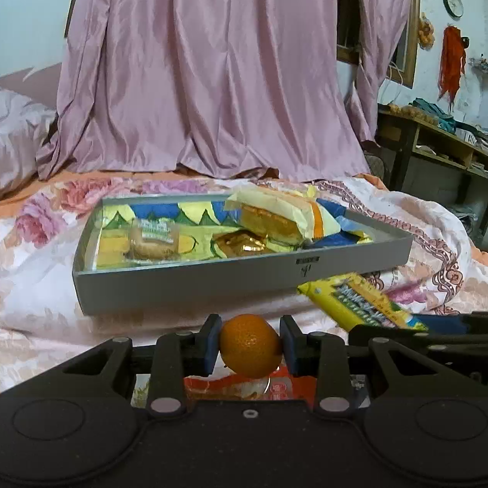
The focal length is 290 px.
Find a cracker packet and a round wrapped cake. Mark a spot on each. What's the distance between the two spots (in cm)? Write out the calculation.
Cracker packet: at (359, 301), depth ≈ 18.1 cm
Round wrapped cake: at (153, 240), depth ≈ 25.4 cm
Offset in the image plane ≈ 16.7 cm
Depth offset = 25.4 - 18.1 = 7.3 cm
Straight-line distance = √(offset in the image plane² + depth offset²) = √(16.7² + 7.3²) = 18.2 cm
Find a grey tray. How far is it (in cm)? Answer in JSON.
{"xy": [209, 286], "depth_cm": 21.1}
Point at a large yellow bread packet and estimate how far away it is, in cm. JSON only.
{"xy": [278, 215], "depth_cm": 33.6}
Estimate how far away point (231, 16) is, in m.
0.740
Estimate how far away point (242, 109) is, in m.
0.862
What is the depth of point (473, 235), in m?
1.662
